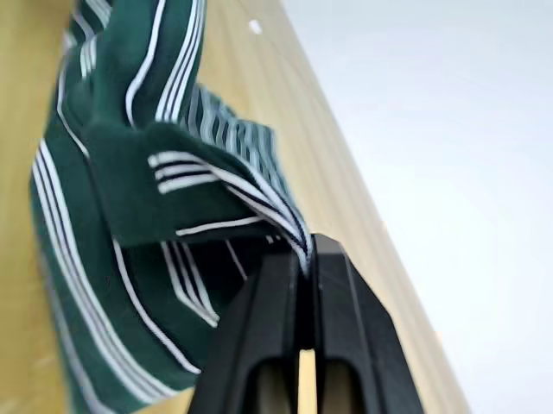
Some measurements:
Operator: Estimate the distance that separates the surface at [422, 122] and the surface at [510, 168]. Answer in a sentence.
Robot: Measured in 3D, the distance from the surface at [422, 122] to the surface at [510, 168] is 218 mm.
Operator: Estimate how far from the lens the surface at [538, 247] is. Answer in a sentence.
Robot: The surface at [538, 247] is at a depth of 540 mm.
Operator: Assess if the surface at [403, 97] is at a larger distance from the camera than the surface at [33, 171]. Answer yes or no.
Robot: Yes.
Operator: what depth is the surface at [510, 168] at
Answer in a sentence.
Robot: The range from the camera to the surface at [510, 168] is 572 mm.
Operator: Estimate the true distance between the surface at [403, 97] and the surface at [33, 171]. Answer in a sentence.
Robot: A string stretched from the surface at [403, 97] to the surface at [33, 171] would measure 777 mm.
